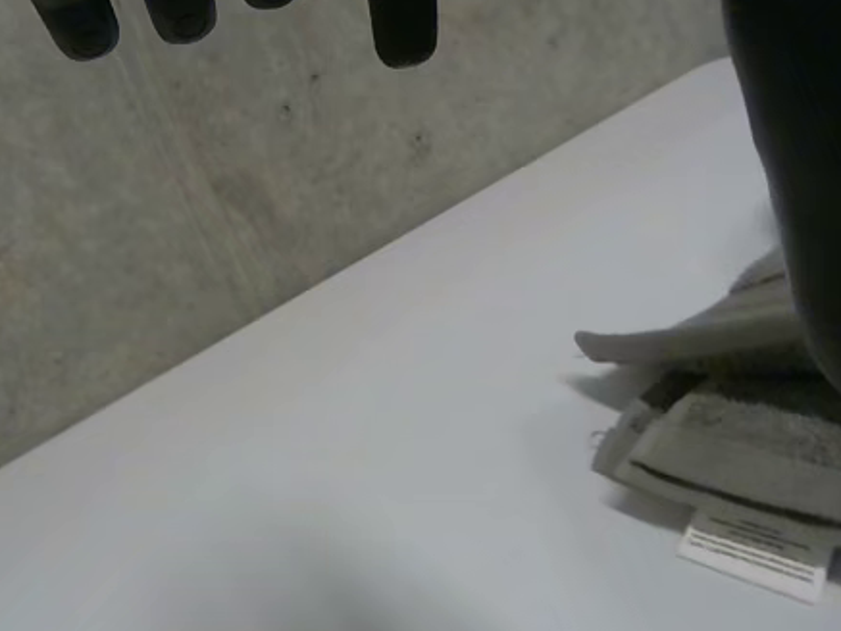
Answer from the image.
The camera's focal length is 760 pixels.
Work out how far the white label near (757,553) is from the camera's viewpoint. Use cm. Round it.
around 25 cm
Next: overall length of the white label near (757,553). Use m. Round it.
around 0.04 m
